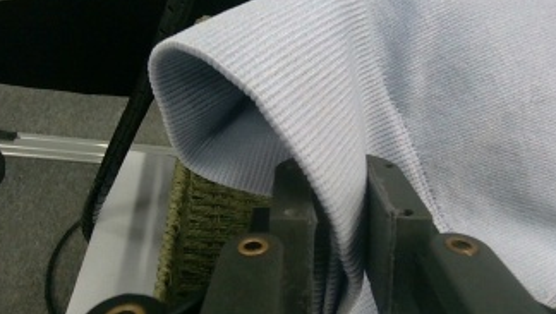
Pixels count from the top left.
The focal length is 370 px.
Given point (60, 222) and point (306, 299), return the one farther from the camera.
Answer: point (60, 222)
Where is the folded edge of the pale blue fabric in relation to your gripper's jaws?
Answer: Between the jaws
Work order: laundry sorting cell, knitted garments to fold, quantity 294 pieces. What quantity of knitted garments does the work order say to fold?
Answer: 294 pieces
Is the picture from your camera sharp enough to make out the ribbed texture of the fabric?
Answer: Yes, the ribbing on the fabric is clear enough to see.
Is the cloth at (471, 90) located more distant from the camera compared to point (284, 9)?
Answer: yes
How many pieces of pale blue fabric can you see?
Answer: I can see one piece of pale blue fabric.
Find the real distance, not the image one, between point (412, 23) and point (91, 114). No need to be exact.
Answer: about 133 centimeters
